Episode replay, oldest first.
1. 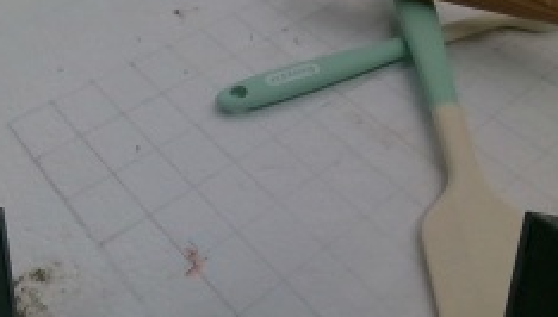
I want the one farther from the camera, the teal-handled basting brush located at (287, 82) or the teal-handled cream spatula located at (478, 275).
the teal-handled basting brush
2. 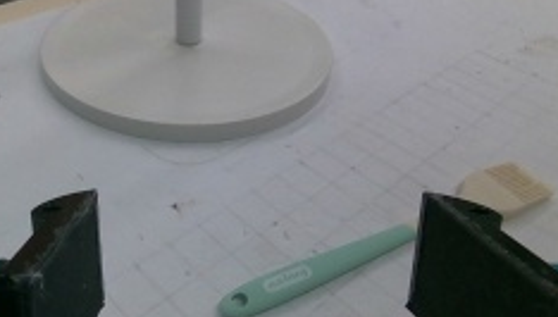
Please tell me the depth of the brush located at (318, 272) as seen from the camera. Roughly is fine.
about 24 centimeters
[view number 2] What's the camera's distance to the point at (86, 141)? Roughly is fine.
about 30 centimeters
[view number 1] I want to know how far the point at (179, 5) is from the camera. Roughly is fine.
about 26 centimeters
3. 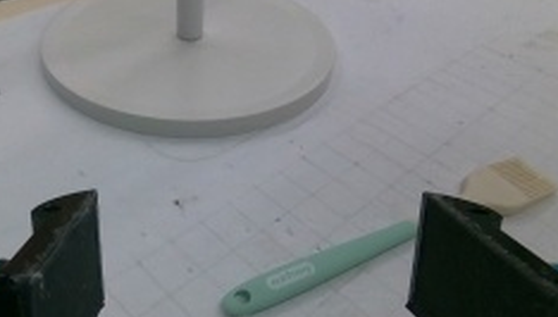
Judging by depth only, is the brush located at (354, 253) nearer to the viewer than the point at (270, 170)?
yes
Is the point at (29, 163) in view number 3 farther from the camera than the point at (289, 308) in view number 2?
yes
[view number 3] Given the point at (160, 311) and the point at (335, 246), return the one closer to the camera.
the point at (160, 311)
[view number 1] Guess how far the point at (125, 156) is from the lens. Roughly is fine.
about 19 centimeters
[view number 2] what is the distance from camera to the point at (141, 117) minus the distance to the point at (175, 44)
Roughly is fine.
about -7 centimeters
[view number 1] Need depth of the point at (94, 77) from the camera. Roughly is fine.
about 22 centimeters
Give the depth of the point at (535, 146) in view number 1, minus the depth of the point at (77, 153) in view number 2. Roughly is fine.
-7 centimeters
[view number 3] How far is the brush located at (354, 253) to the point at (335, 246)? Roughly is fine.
about 1 centimeter
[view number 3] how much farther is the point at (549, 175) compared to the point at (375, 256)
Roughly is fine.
about 7 centimeters
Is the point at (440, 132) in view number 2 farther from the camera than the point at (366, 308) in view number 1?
yes
